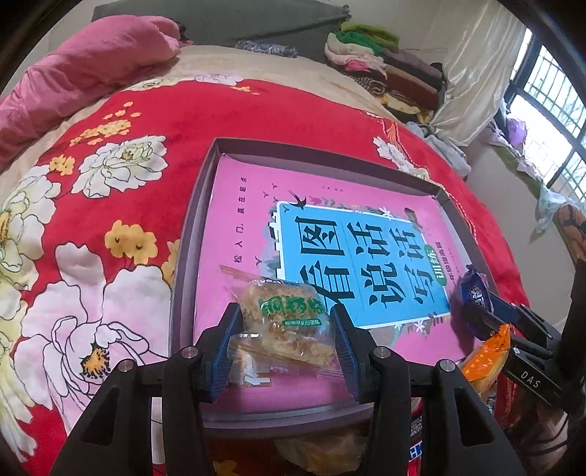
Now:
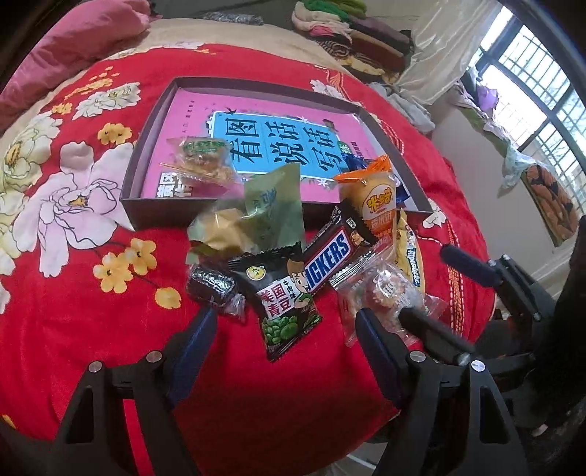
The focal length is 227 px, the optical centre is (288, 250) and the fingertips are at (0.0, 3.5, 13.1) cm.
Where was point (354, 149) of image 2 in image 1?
[440, 254]
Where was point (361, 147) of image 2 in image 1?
[445, 249]
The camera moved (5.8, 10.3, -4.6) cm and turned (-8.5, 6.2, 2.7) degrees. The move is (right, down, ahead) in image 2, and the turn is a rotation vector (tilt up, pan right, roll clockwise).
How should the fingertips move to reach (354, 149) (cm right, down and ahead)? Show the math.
In image 1: (440, 254)
Lens distortion: too large to triangulate
Depth ≈ 27.7 cm
Right of the camera ≈ 9.0 cm
Down from the camera ≈ -13.8 cm
Offset = (right, down, depth) - fingertips = (9.0, -13.8, 27.7) - (0.0, 3.5, 13.1) = (9.0, -17.3, 14.6) cm
Would closing now pinch that exact spot? no
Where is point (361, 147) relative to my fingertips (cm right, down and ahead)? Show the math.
In image 1: (445, 249)
Lens distortion: too large to triangulate
Depth ≈ 28.5 cm
Right of the camera ≈ 10.3 cm
Down from the camera ≈ -14.6 cm
Offset = (right, down, depth) - fingertips = (10.3, -14.6, 28.5) - (0.0, 3.5, 13.1) = (10.3, -18.1, 15.4) cm
Would closing now pinch that exact spot? no
